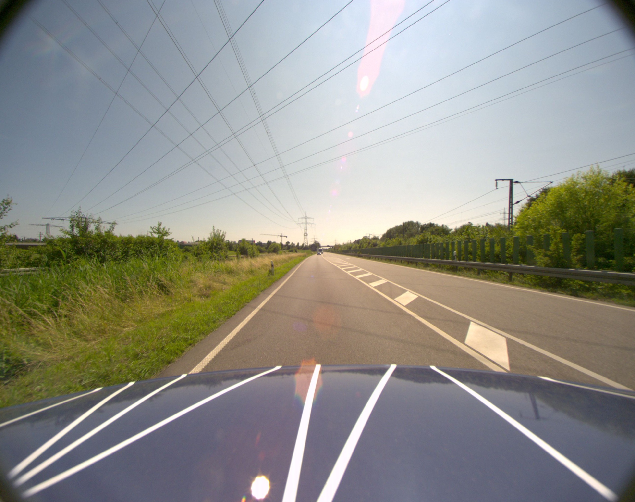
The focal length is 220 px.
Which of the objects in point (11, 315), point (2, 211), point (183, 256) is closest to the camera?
point (11, 315)

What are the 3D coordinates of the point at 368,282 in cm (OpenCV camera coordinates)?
(241, 141, 1089)

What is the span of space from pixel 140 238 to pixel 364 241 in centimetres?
5511

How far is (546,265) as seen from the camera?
7838 mm

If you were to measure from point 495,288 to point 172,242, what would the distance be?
900 inches

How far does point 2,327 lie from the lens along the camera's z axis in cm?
352

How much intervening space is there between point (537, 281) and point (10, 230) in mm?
21346

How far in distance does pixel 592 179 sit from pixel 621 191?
3.79 feet

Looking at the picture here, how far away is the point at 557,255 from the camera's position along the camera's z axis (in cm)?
769

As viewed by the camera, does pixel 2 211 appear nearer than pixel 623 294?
No

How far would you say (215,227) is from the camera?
31.9 metres

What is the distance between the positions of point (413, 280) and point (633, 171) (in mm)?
41997

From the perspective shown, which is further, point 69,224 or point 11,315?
point 69,224

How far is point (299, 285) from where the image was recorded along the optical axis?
429 inches

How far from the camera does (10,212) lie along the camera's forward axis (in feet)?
32.4

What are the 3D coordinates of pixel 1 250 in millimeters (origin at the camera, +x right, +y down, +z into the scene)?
(-14036, -139, 9854)

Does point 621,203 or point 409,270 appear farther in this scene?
point 409,270

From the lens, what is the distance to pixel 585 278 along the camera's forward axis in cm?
672

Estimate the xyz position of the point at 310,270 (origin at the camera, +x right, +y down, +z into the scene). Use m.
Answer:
(-0.66, 1.43, 18.64)

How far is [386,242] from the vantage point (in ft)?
131

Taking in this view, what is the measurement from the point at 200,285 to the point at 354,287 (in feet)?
23.0

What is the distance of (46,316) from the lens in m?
4.76

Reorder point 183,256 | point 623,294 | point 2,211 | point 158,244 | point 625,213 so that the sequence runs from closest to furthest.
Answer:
point 623,294, point 625,213, point 2,211, point 158,244, point 183,256
